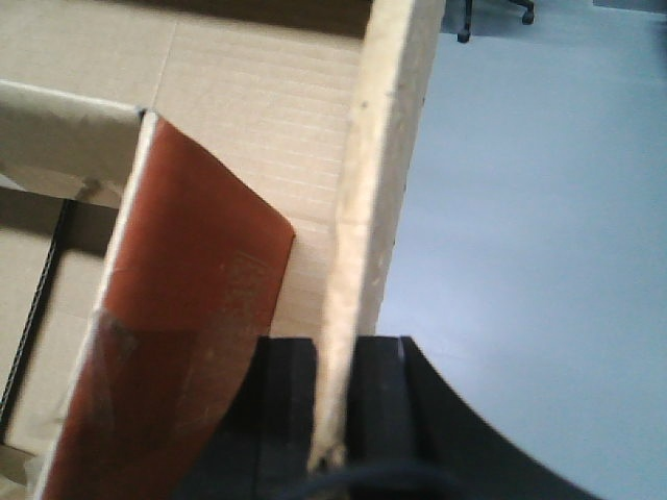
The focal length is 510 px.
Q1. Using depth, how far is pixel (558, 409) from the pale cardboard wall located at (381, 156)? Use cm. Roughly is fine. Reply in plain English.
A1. Around 107 cm, point to point.

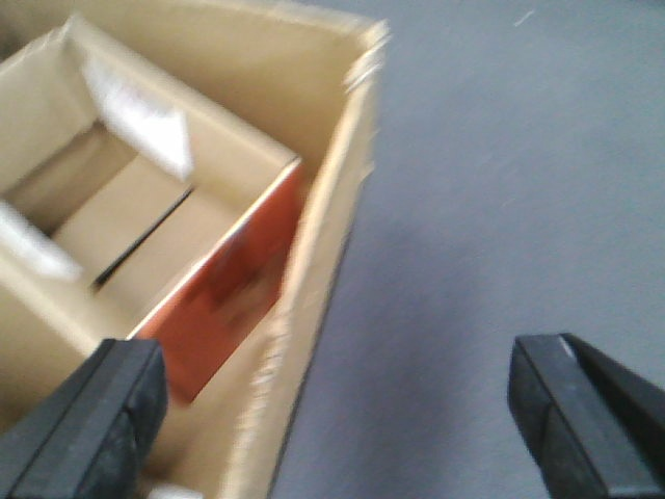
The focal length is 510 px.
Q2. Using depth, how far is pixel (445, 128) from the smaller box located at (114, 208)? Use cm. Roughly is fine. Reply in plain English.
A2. Around 34 cm, point to point.

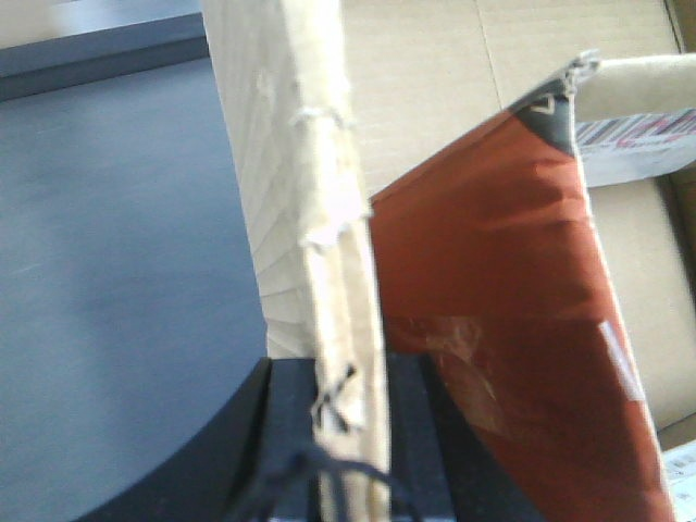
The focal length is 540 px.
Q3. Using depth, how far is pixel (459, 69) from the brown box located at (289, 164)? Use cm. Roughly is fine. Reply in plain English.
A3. Around 23 cm, point to point.

